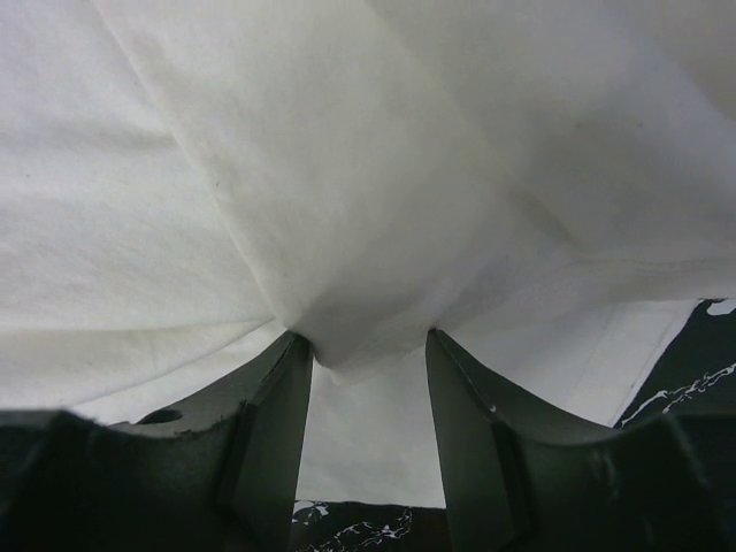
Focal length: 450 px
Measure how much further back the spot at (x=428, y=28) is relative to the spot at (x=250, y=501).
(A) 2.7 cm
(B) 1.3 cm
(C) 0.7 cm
(A)
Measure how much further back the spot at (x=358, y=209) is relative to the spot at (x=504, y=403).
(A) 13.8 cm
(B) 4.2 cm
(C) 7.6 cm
(B)
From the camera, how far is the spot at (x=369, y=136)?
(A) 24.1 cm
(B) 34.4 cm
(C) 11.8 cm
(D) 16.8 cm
(C)
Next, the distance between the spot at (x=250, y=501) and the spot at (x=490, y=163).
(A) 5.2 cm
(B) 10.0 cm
(B)
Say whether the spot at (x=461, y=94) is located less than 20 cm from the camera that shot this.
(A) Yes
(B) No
(A)
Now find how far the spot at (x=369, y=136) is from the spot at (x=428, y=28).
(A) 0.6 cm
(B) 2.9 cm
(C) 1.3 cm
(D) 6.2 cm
(B)
